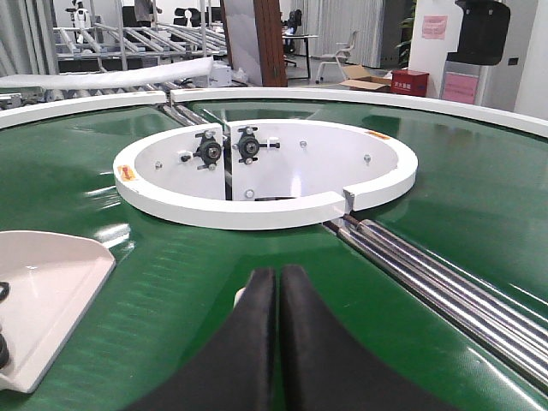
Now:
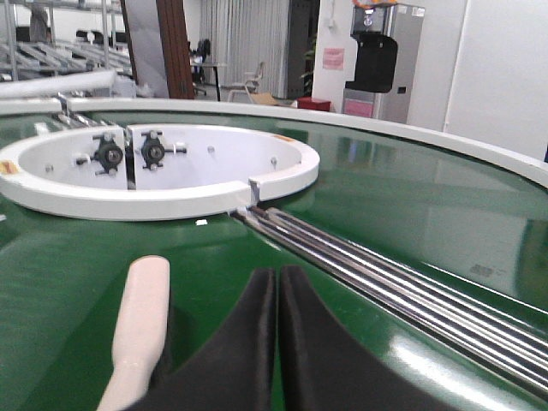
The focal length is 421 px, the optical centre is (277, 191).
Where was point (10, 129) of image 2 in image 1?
[124, 124]
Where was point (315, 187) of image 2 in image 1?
[411, 193]
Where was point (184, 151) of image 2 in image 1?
[277, 145]
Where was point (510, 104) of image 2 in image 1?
out of view
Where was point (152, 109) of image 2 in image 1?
[247, 97]
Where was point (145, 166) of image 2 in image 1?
[241, 160]
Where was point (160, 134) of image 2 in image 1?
[255, 130]
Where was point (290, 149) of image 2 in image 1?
[386, 148]
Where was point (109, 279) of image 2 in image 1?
[215, 293]
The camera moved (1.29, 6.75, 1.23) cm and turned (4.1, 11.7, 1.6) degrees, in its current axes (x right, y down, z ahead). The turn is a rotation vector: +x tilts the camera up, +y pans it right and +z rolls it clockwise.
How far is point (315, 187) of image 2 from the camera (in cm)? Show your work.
In image 1: (411, 193)
Lens distortion: small
Corrected for the turn = (411, 193) rotated by (-4.1, -11.7, -1.6) degrees = (322, 220)
Parallax in y = 220 - 187 = 33 px
Pixels from centre = 220 - 191 = 29 px
Depth = (focal length * move down - pixels from centre * move ahead) / parallax = (421 * 6.75 - 29 * 1.23) / 33 = (2841.75 - 35.67) / 33 = 2806.08 / 33 = 85.0 cm
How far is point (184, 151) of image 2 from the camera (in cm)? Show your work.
In image 1: (277, 145)
Lens distortion: small
Corrected for the turn = (277, 145) rotated by (-4.1, -11.7, -1.6) degrees = (189, 176)
Parallax in y = 176 - 151 = 25 px
Pixels from centre = 176 - 191 = -15 px
Depth = (focal length * move down - pixels from centre * move ahead) / parallax = (421 * 6.75 - (-15) * 1.23) / 25 = (2841.75 - (-18.45)) / 25 = 2860.2 / 25 = 114.4 cm
